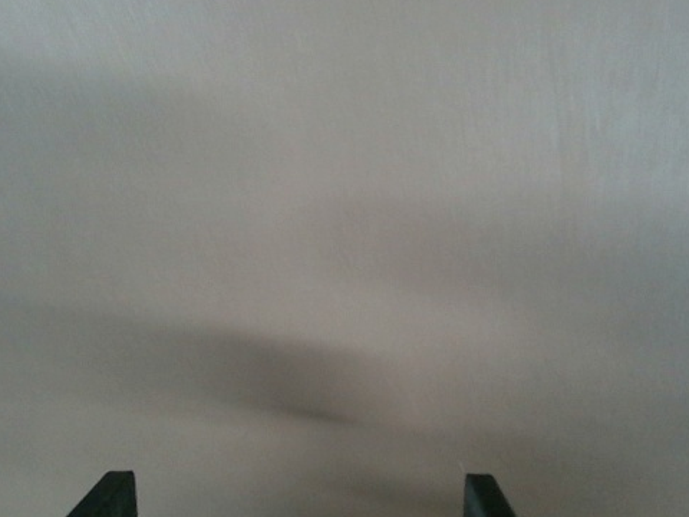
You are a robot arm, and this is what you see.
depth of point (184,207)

0.190 m.

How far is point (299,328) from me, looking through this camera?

0.200 m.

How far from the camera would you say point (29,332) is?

0.201 m.

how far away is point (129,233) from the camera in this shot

0.192 m.

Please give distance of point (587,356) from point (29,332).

0.206 m.

